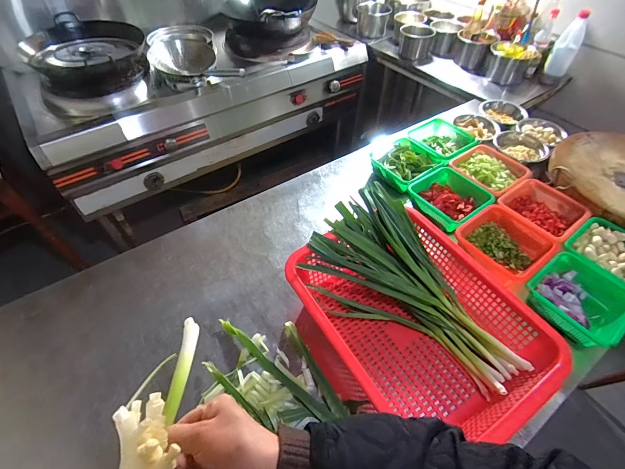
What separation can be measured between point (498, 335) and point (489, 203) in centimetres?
35.4

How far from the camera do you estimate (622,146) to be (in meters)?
0.95

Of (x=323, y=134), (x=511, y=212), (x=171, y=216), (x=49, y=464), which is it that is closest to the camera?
(x=49, y=464)

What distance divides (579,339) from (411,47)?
4.579 feet

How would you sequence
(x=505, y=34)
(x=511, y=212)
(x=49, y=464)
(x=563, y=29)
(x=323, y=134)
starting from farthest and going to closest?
(x=323, y=134) > (x=505, y=34) > (x=563, y=29) > (x=511, y=212) > (x=49, y=464)

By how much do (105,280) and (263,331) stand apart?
0.37 m

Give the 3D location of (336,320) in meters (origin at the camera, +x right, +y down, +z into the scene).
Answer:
(0.050, 0.179, 0.693)

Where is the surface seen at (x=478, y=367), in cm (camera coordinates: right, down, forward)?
(30.1, 24.0, 60.5)

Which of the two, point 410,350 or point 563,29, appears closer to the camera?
point 410,350

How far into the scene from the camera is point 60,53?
4.159ft

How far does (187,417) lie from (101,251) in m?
1.75

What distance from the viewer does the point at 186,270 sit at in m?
0.78

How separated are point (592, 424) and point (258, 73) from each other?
1.90m

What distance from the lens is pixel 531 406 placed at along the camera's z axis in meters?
0.48

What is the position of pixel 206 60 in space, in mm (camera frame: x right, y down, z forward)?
(-473, -783, 1499)

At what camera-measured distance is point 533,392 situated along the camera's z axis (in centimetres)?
48.9

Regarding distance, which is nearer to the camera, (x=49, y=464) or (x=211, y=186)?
(x=49, y=464)

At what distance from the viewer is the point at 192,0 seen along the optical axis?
1679mm

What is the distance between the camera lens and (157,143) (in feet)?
4.33

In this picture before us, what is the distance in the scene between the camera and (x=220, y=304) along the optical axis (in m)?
0.72

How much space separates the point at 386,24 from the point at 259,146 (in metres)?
0.86

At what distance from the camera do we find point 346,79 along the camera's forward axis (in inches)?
65.90

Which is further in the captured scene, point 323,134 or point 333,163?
point 323,134
